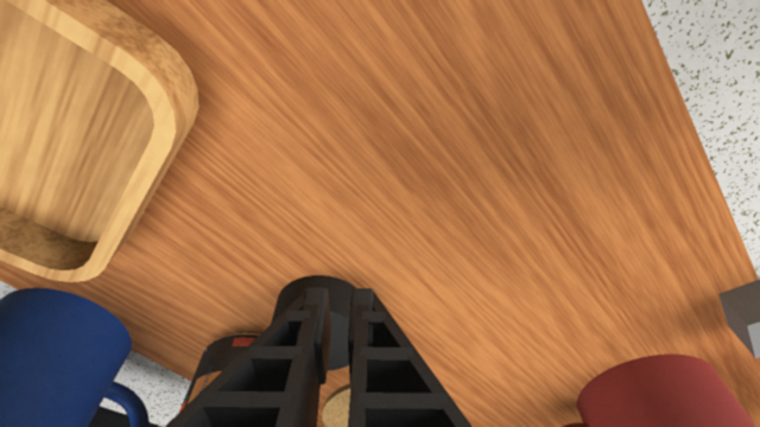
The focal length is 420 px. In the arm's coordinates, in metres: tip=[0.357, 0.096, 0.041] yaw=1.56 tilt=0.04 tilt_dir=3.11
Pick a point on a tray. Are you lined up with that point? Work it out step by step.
Tray: at (82, 131)
Going straight down, the gripper lands at: (354, 172)
Offset right in the picture ≈ -0.112 m
Offset up in the picture ≈ 0.020 m
Picture right, in the arm's axes = (cos(yaw), sin(yaw)) = (cos(1.56), sin(1.56)) = (0.011, 1.000)
Picture up, in the arm's axes = (-sin(yaw), cos(yaw)) = (-1.000, 0.011)
Move = offset right × picture right + offset up × picture up = -0.112 × (0.011, 1.000) + 0.020 × (-1.000, 0.011) = (-0.021, -0.112) m
Target = tip + move = (0.357, 0.096) + (-0.021, -0.112) = (0.336, -0.016) m
Length of the move = √((-0.021)² + (-0.112)²) = 0.114 m
Lined up (within 0.02 m)? 0.114 ≥ 0.02, so no
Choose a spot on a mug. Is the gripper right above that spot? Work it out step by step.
Mug: at (61, 361)
Going straight down, the gripper lands at: (354, 172)
Offset right in the picture ≈ -0.147 m
Offset up in the picture ≈ -0.090 m
Picture right, in the arm's axes = (cos(yaw), sin(yaw)) = (cos(1.56), sin(1.56)) = (0.011, 1.000)
Picture up, in the arm's axes = (-sin(yaw), cos(yaw)) = (-1.000, 0.011)
Move = offset right × picture right + offset up × picture up = -0.147 × (0.011, 1.000) + (-0.090) × (-1.000, 0.011) = (0.088, -0.148) m
Target = tip + move = (0.357, 0.096) + (0.088, -0.148) = (0.445, -0.052) m
Length of the move = √(0.088² + (-0.148)²) = 0.172 m
Lined up (within 0.02 m)? 0.172 ≥ 0.02, so no
